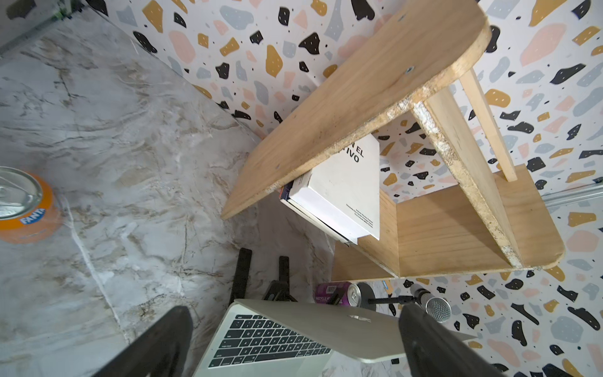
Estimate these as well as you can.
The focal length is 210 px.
quick check: the laptop left or right of the tool tip
left

How far must you still advance to be level with the laptop? Use centimeters. Just the number.
16.0

Based on the wrist camera, what up or down move of the end effector aligns it with the laptop? Use centimeters. Just the number. Positive means up.
-28.0

